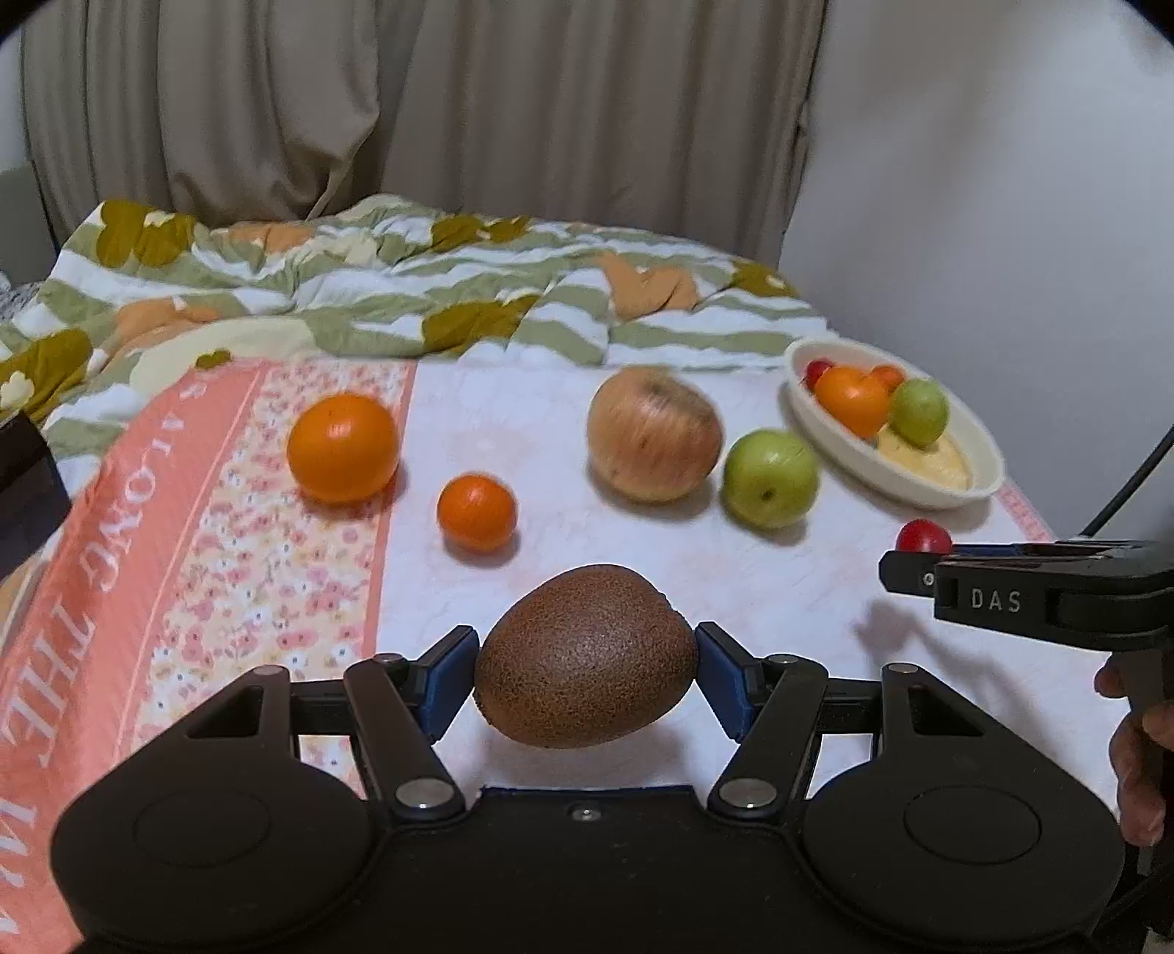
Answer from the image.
**If I exchange the positions of the brown fruit near 593,654 and the small orange near 344,445, which way does the small orange near 344,445 travel in this photo, left or right?**
Right

**After swapping the brown fruit near 593,654 with the small orange near 344,445, is the small orange near 344,445 on the right or left side of the brown fruit near 593,654, as seen by the camera?**
Right

**To reach the white bowl near 845,448 from the image centre, should the gripper move away from or towards the image's right edge?**
Towards

**After rotating the image 180 degrees, would the brown fruit near 593,654 be shown higher than the small orange near 344,445?**
Yes

